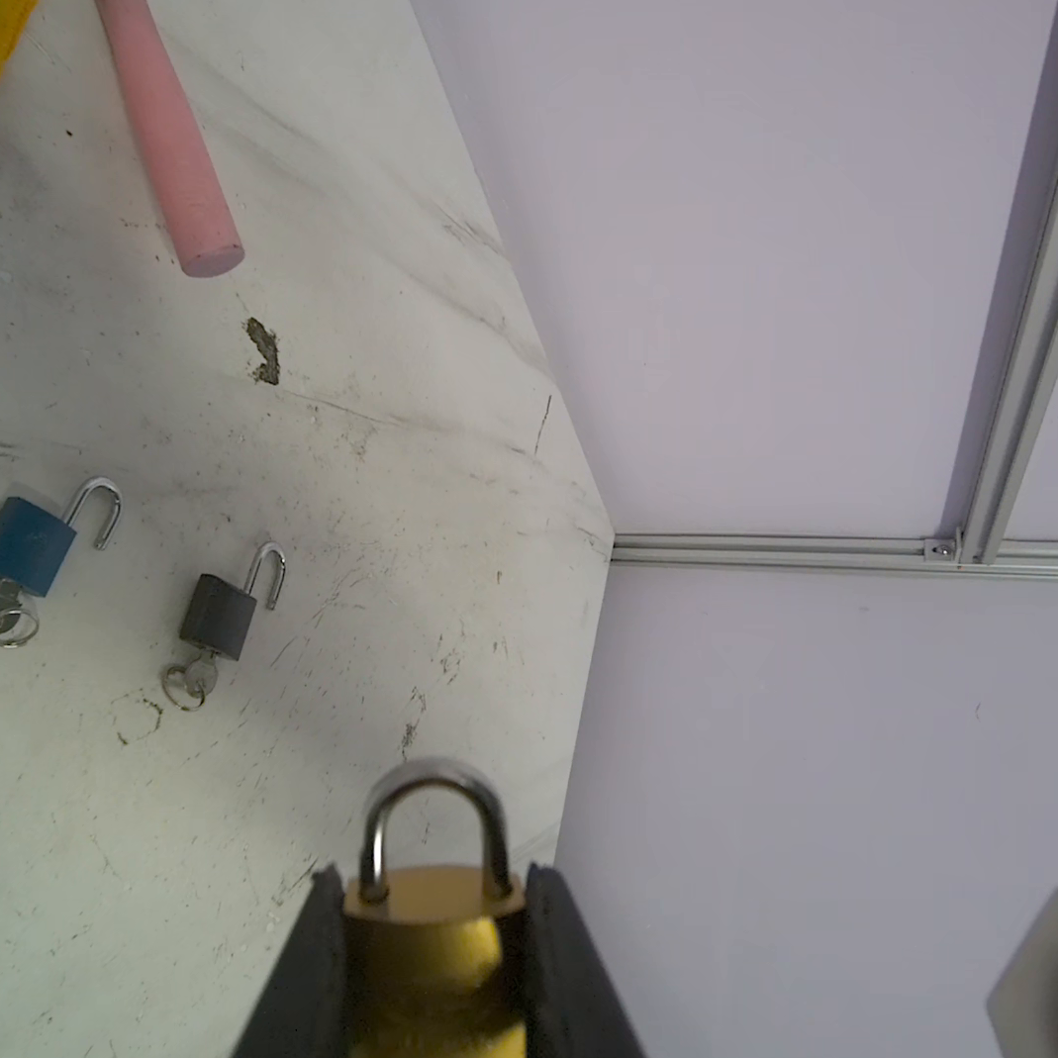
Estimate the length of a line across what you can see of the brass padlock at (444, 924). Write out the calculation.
Actual size ~ 2.2 cm
Edge pixels: (344, 924), (523, 924)
Size in pixels = 523 - 344 = 179 px
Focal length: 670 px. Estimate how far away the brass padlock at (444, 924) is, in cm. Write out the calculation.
Distance from the camera = focal length * actual size / size in pixels = 670 * 2.2 / 179 = 8.2 cm
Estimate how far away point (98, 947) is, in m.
0.260
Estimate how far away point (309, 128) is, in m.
0.358
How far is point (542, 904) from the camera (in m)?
0.083
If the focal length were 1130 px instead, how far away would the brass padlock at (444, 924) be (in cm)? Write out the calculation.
Distance from the camera = focal length * actual size / size in pixels = 1130 * 2.2 / 179 = 13.9 cm
